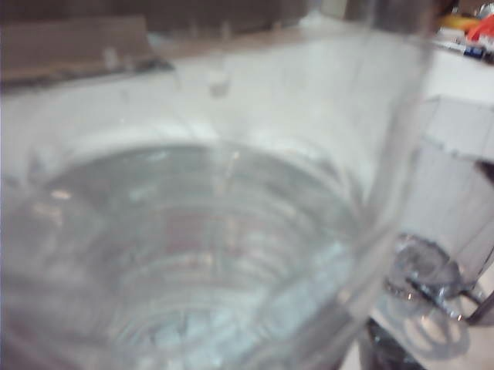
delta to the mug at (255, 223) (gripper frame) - 9 millimetres to the right, 76 millimetres down and 155 millimetres forward
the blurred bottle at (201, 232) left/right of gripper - left
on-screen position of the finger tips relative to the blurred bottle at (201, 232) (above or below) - below
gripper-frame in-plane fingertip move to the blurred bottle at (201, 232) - 31 millimetres to the left and 75 millimetres down
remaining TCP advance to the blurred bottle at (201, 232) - 143 millimetres
